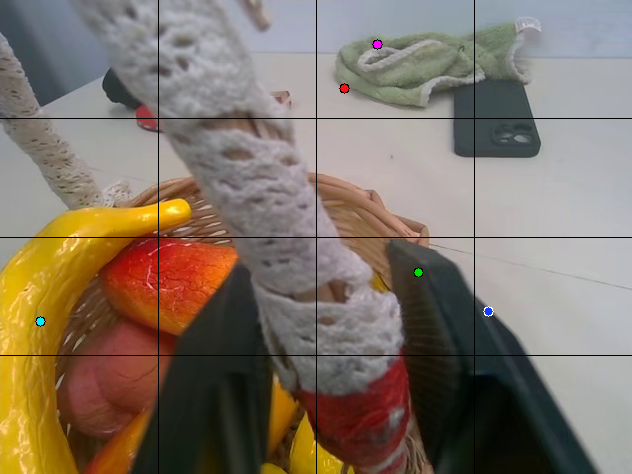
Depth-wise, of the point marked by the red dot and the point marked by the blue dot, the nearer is the point marked by the blue dot.
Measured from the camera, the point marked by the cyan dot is 165 mm away.
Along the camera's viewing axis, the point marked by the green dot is 74 mm out.
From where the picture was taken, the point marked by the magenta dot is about 504 mm away.
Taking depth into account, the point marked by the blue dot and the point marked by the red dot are 480 mm apart.
